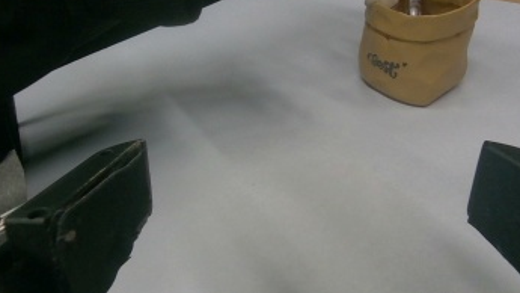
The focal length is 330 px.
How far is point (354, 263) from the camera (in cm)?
17.8
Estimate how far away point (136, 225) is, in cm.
8.0
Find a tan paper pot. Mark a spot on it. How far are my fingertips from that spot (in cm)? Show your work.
Where the fingertips would meet: at (301, 153), depth ~ 11.2 cm
Tan paper pot: at (412, 55), depth ~ 23.4 cm
Forward = object depth - fingertip depth = 23.4 - 11.2 = 12.2 cm
Right of the fingertips ~ 8.9 cm
Down from the fingertips ~ -6.3 cm
Total distance = sqrt(forward**2 + right**2 + down**2) = sqrt(12.2**2 + 8.9**2 + (-6.3)**2) = 16.4 cm
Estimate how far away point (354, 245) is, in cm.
18.6
